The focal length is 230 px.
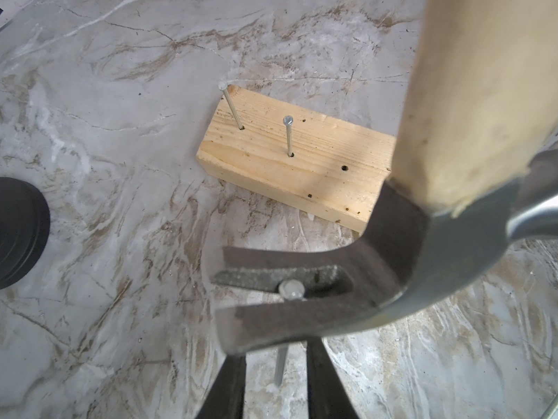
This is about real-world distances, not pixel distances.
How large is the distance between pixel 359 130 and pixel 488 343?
0.684 feet

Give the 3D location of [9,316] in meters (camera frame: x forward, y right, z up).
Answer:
(0.219, -0.270, -0.100)

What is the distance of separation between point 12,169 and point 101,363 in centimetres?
22.9

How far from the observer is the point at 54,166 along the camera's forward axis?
255 millimetres

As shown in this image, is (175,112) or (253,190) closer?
(253,190)

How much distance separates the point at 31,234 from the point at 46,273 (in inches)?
1.60

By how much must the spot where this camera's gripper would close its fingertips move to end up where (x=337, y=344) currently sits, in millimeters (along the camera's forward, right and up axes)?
(119, 57, -61)

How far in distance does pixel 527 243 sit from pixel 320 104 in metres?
0.235

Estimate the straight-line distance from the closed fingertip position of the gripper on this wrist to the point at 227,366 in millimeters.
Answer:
21

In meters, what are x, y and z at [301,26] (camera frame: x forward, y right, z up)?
(0.293, 0.026, 0.206)

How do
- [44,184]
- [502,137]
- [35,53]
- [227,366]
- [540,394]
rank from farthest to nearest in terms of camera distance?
[35,53], [44,184], [540,394], [227,366], [502,137]

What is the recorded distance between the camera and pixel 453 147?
1.87 inches

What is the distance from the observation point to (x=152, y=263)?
23.0 centimetres

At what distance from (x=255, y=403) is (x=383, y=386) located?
11.2cm

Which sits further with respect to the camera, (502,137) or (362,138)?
(362,138)

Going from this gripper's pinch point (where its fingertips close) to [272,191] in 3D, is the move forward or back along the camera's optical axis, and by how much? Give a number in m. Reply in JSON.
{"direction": "forward", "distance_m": 0.125}

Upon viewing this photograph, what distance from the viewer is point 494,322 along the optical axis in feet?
0.707

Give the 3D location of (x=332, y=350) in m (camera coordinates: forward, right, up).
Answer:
(0.211, 0.048, -0.119)

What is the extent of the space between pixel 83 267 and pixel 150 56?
241mm

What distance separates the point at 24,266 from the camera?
222 mm

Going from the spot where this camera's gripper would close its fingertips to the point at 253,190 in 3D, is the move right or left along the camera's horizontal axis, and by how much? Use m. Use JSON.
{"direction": "left", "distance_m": 0.022}

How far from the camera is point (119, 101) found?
0.273 metres

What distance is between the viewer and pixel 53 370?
0.683 feet

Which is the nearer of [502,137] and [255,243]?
[502,137]

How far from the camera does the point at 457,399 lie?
20.2 cm

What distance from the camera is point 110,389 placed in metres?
0.205

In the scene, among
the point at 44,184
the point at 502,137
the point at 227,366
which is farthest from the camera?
the point at 44,184
